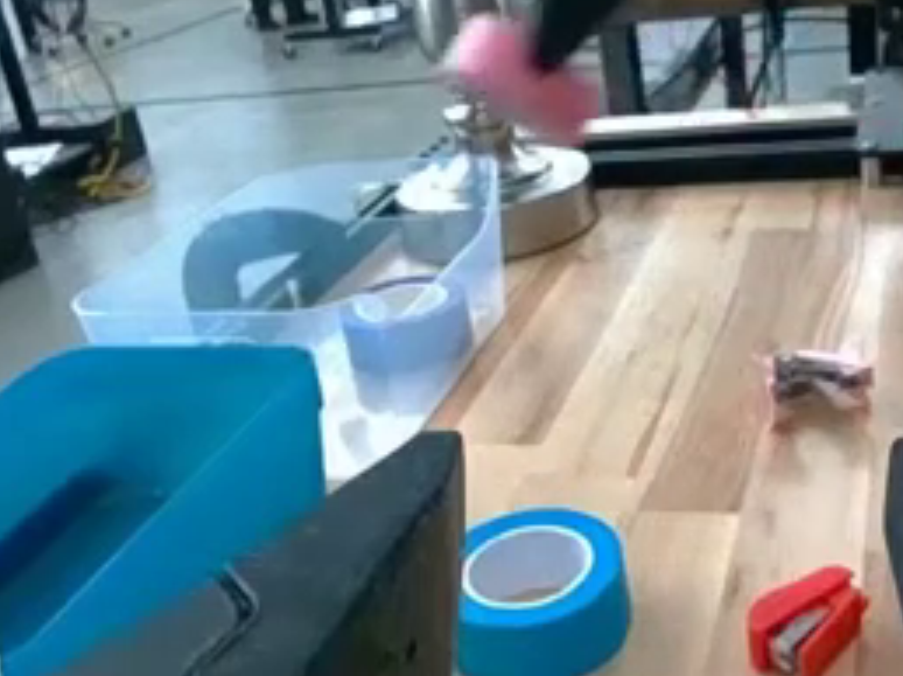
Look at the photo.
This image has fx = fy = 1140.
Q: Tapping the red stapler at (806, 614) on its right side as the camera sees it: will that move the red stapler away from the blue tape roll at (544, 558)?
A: no
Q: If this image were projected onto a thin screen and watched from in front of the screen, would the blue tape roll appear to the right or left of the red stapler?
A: left
